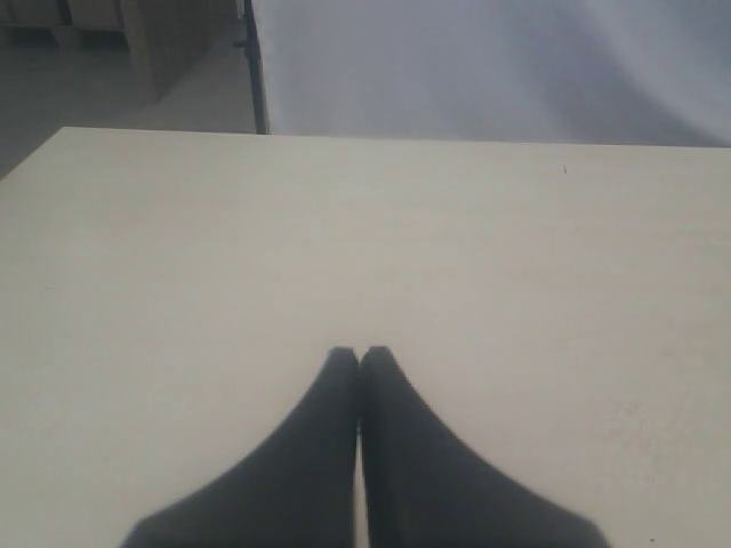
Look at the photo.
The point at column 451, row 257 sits 46.6 cm from the camera.
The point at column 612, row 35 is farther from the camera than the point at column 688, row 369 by 51.8 cm.
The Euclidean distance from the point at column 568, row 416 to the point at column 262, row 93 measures 76.8 cm.
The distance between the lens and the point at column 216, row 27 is 336.2 cm.
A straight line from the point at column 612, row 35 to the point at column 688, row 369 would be 68.3 cm long.
